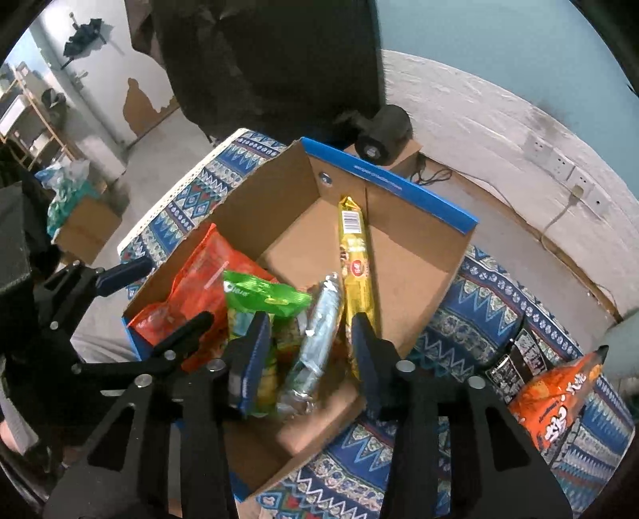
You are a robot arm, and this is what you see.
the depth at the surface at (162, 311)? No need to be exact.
Approximately 8 inches
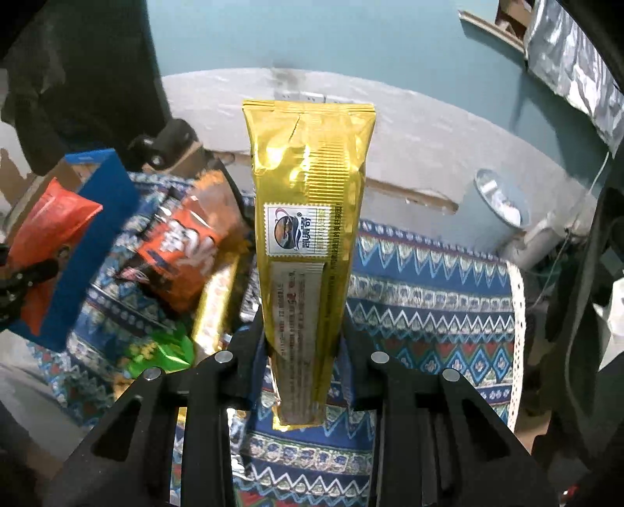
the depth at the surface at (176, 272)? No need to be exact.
Approximately 8 inches
